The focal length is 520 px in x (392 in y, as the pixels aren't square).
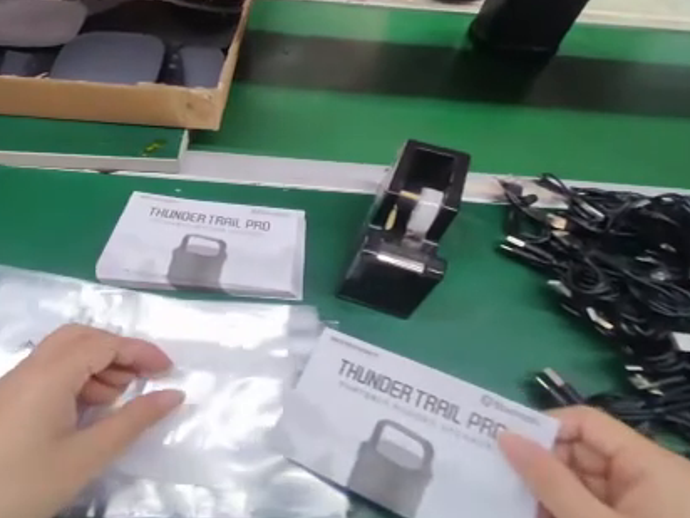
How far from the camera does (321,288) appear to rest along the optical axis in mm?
379

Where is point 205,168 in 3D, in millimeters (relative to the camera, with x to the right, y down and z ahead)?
(-113, -93, 417)

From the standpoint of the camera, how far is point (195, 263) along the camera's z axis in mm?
349

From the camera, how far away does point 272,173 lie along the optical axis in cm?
42.7

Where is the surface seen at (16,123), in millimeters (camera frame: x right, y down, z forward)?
(-267, -136, 379)

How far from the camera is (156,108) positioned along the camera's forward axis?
372mm

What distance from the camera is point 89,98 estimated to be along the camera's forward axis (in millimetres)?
355

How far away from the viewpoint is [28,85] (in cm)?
34.0

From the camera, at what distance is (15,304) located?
0.326 metres

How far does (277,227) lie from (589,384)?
221mm

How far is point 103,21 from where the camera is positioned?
0.395 m

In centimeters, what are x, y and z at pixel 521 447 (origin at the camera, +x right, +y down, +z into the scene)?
(8.0, 10.9, 31.1)

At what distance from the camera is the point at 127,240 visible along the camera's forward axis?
1.123 ft
